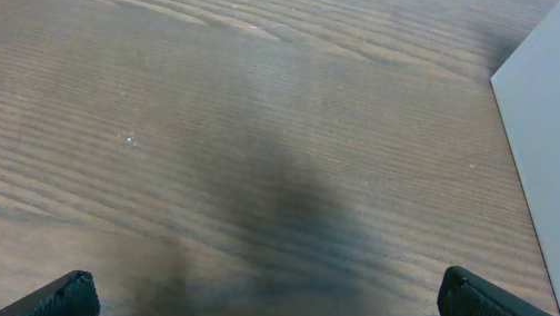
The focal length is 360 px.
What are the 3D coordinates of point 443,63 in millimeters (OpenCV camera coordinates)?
(134, -77, 304)

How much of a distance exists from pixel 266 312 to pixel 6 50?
0.830 ft

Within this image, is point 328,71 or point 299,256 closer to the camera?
point 299,256

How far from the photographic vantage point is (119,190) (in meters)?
0.203

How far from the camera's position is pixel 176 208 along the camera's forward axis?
0.203 meters

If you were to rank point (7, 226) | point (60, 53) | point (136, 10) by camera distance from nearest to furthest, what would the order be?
point (7, 226) < point (60, 53) < point (136, 10)

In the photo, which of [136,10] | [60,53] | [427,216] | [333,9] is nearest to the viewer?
[427,216]

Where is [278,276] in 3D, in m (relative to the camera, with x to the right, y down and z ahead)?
(-0.001, 0.063, 0.191)

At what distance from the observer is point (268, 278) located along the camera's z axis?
190 mm

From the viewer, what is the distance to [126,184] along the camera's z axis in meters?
0.206

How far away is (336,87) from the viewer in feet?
0.892

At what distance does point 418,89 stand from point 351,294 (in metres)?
0.168

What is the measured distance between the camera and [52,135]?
0.215 meters

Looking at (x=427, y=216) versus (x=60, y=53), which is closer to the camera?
(x=427, y=216)

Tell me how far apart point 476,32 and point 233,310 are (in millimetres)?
316

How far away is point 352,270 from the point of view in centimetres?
19.9

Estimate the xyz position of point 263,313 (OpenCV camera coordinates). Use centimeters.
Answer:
(-0.8, 7.8, 18.0)

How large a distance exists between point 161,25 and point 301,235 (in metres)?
0.199

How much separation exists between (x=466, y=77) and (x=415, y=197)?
0.131 m

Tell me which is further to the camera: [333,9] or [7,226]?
[333,9]

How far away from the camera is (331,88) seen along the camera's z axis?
0.271 metres

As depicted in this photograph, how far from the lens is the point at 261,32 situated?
0.293 m
